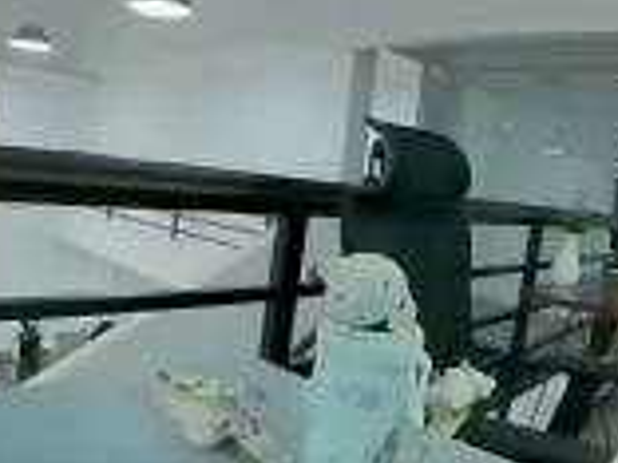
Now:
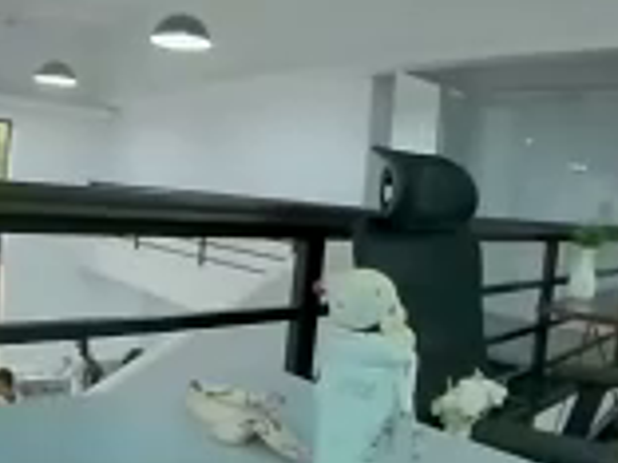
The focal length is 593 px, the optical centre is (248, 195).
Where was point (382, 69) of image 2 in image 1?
[365, 44]
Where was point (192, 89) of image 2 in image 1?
[171, 57]
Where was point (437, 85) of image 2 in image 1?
[419, 62]
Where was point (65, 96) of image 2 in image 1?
[40, 62]
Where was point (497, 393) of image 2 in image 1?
[483, 384]
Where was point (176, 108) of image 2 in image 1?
[154, 77]
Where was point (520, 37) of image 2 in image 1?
[508, 16]
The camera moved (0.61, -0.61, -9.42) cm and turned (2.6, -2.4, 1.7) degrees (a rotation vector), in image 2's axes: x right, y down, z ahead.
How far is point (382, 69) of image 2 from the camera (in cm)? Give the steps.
In image 1: (365, 44)
Lens distortion: small
Without the rotation = (365, 44) rotated by (-2.6, 2.4, -1.7) degrees = (386, 67)
Parallax in x = 386 - 382 = 4 px, too small to triangulate
Depth: about 490.9 cm
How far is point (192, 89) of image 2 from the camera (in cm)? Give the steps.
In image 1: (171, 57)
Lens distortion: small
Without the rotation = (171, 57) rotated by (-2.6, 2.4, -1.7) degrees = (193, 88)
Parallax in x = 193 - 192 = 1 px, too small to triangulate
Depth: about 675.4 cm
